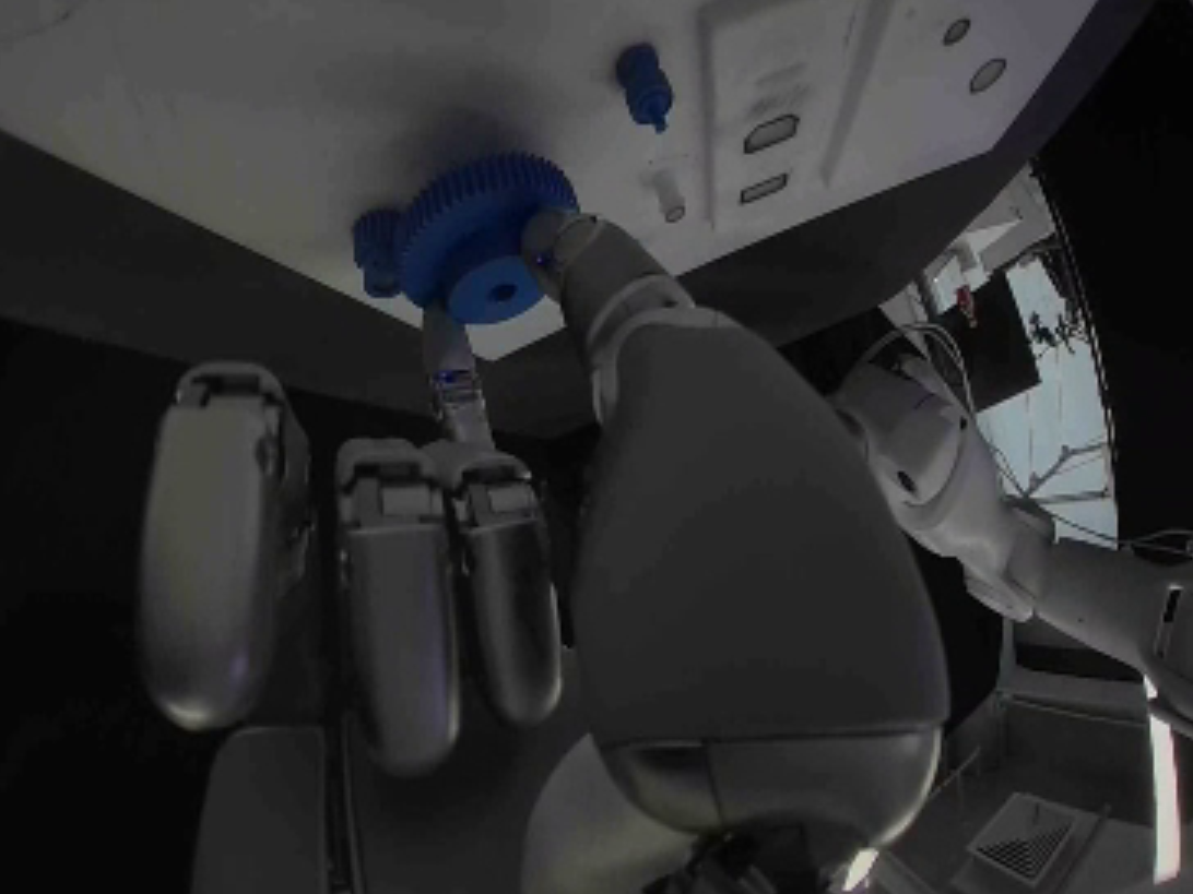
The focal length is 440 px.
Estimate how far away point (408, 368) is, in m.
0.272
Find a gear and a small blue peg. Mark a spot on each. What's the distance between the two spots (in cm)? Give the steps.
Gear: pixel (463, 237), depth ≈ 13.3 cm
Small blue peg: pixel (644, 93), depth ≈ 11.3 cm
Difference in the image plane ≈ 6.2 cm
Depth difference = 13.3 - 11.3 = 2.0 cm
Distance = √(difference in the image plane² + depth difference²) = √(6.2² + 2.0²) = 6.5 cm
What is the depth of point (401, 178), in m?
0.130
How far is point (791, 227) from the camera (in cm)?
25.8
